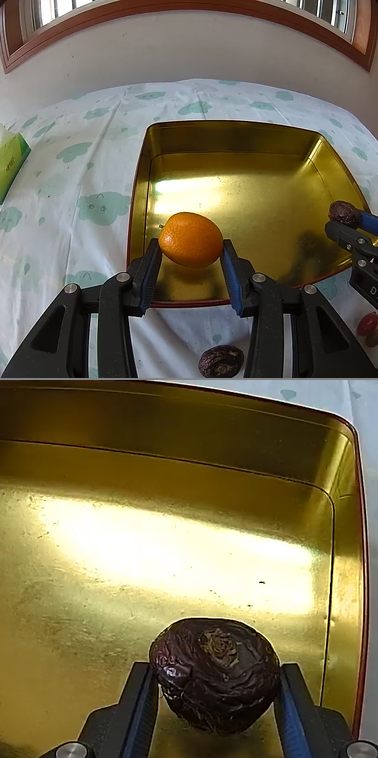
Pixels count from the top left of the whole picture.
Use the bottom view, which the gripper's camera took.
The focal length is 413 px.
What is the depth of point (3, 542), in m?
0.187
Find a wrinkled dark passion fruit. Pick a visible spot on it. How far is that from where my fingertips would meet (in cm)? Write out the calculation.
Where the fingertips would meet: at (219, 684), depth ≈ 12.9 cm
Wrinkled dark passion fruit: at (215, 674), depth ≈ 10.5 cm
Forward = object depth - fingertip depth = 10.5 - 12.9 = -2.4 cm
Right of the fingertips ≈ -0.1 cm
Down from the fingertips ≈ -1.0 cm
Straight-line distance = sqrt(forward^2 + right^2 + down^2) = sqrt((-2.4)^2 + (-0.1)^2 + (-1.0)^2) = 2.6 cm
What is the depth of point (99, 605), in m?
0.172
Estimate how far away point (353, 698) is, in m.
0.106
